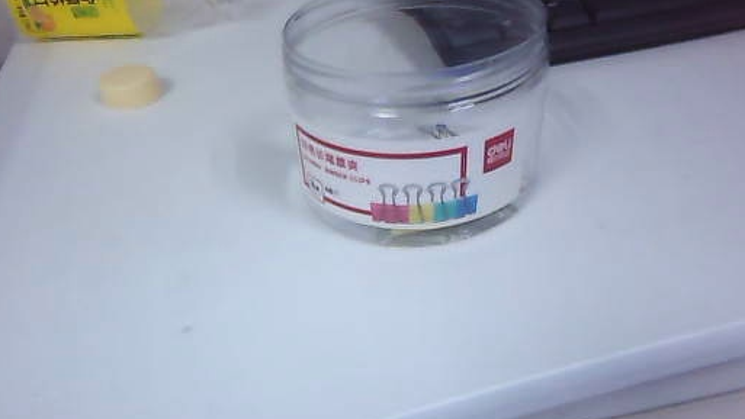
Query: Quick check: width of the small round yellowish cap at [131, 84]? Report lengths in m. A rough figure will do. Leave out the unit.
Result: 0.03
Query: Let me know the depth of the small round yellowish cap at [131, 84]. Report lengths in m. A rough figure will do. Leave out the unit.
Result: 0.37
